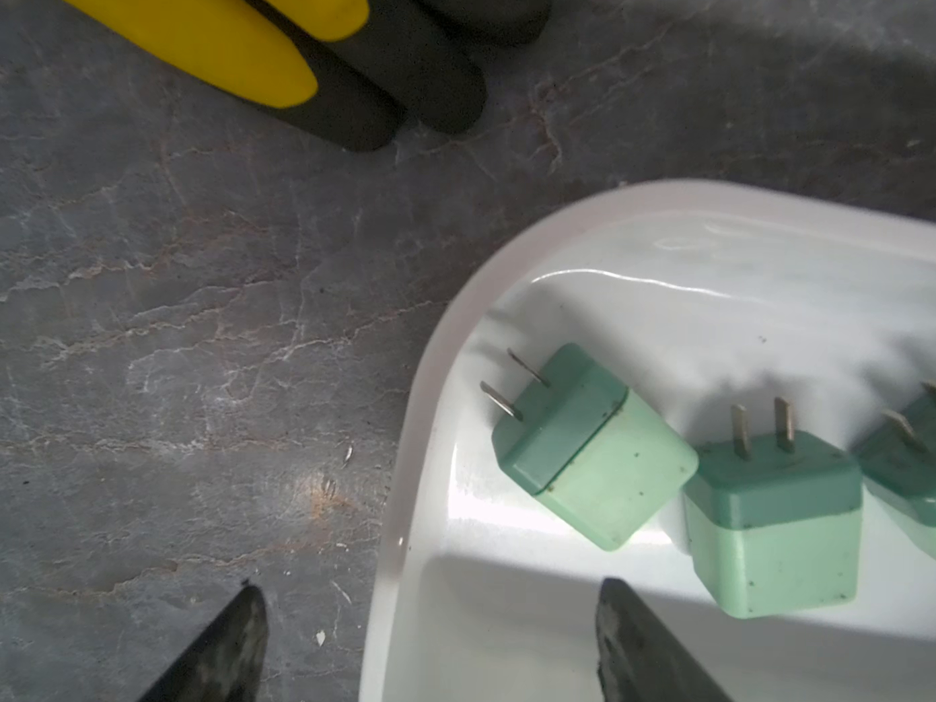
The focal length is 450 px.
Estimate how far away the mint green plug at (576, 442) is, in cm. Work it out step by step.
Physical size ≈ 4.0 cm
Endpoints: (531, 495), (625, 385)
Size in the image = √((625 − 531)² + (495 − 385)²) = 145 px
Distance = focal length × physical size ÷ size in the image = 450 × 4.0 ÷ 145 = 12.4 cm
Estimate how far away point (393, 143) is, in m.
0.137
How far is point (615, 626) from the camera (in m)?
0.087
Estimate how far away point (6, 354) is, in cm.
15.9
